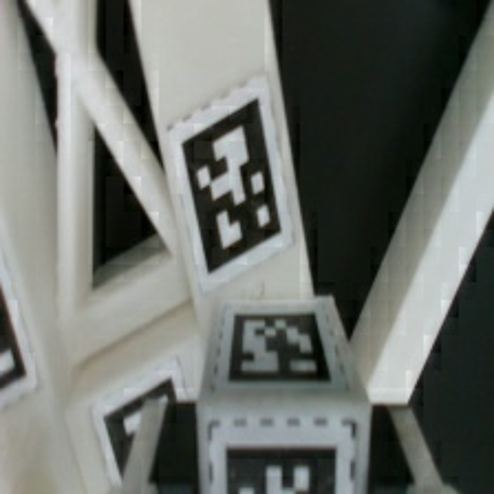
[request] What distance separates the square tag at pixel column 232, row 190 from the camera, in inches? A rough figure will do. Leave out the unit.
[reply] 5
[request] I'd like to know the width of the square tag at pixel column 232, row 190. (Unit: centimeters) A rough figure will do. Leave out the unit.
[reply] 4
